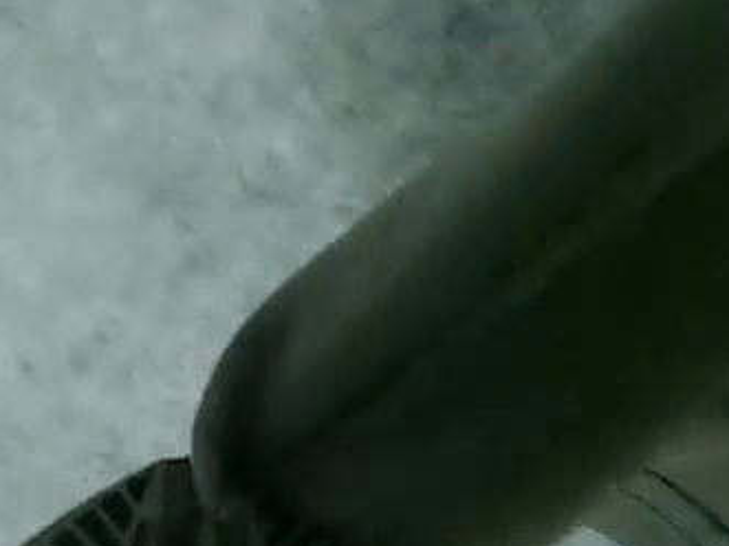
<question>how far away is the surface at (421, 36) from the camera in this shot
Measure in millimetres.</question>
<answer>About 206 millimetres from the camera.</answer>
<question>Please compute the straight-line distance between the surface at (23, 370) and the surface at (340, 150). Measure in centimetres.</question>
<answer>Roughly 9.3 centimetres.</answer>
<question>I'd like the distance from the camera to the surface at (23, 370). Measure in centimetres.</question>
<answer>I'd estimate 23.2 centimetres.</answer>
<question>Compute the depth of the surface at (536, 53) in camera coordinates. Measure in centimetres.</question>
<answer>I'd estimate 20.2 centimetres.</answer>
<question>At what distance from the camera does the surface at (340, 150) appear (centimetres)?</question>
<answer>21.2 centimetres.</answer>
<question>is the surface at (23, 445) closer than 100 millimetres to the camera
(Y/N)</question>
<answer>N</answer>
